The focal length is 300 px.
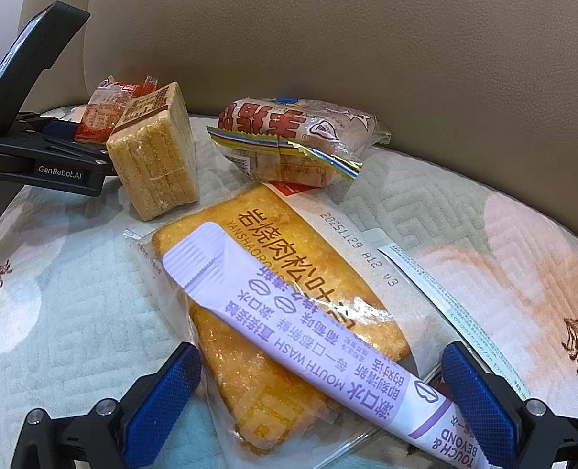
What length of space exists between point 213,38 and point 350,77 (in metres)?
0.104

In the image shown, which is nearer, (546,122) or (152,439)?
(152,439)

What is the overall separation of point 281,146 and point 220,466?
0.144 m

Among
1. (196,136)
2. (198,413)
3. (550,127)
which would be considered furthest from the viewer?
(196,136)

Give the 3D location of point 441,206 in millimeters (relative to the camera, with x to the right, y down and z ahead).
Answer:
(91, -19, 160)

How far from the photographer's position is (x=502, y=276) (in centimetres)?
12.4

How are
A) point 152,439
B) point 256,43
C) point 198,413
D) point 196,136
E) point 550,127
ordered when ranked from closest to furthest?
1. point 152,439
2. point 198,413
3. point 550,127
4. point 256,43
5. point 196,136

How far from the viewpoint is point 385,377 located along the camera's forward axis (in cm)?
8.3

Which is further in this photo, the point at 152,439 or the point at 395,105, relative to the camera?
the point at 395,105

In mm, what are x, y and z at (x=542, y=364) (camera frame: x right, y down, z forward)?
(120, 59, 90)

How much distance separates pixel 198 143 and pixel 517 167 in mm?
231

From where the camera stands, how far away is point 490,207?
6.20 inches

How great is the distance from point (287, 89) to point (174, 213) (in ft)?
0.364

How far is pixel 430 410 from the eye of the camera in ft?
0.257

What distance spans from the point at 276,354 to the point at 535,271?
0.498 ft

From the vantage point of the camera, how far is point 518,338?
0.330 ft

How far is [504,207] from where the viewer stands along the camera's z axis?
6.27 inches

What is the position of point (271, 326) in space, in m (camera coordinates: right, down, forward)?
(-0.006, 0.027, 0.085)

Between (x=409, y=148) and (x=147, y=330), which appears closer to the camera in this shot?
(x=147, y=330)

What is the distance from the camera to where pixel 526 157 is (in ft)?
0.473

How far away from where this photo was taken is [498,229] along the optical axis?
0.146 metres

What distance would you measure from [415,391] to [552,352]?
0.090m

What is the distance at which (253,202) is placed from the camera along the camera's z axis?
0.146 m
